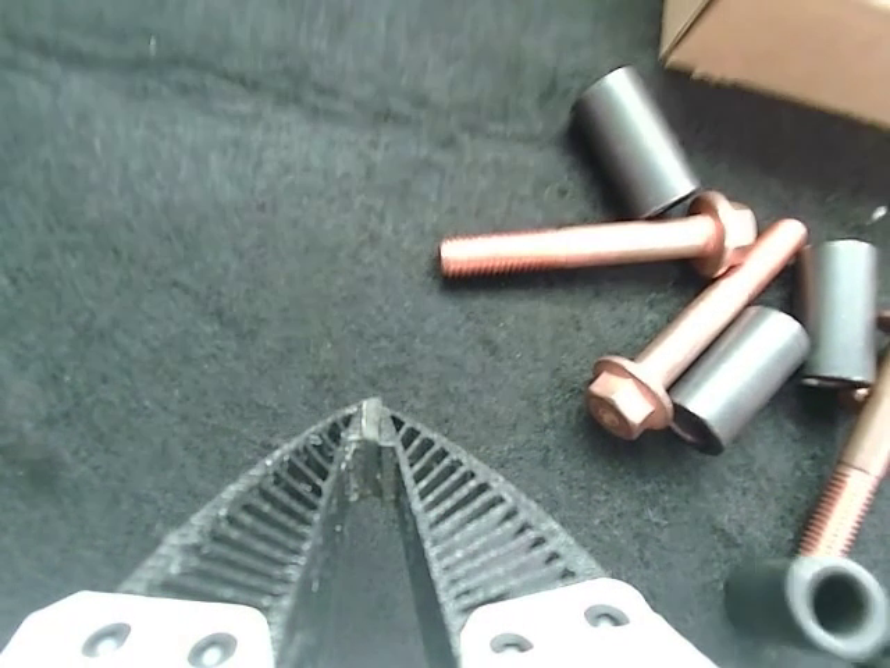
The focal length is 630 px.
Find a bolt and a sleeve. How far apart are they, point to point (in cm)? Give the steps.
Bolt: pixel (586, 247), depth ≈ 15.1 cm
Sleeve: pixel (632, 138), depth ≈ 15.3 cm
Difference across the image ≈ 2.9 cm
Depth difference = 15.3 − 15.1 = 0.2 cm
Straight-line distance = √(difference across the image² + depth difference²) = √(2.9² + 0.2²) = 2.9 cm
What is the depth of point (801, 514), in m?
0.156
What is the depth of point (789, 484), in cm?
15.7
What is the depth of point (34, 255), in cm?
13.8
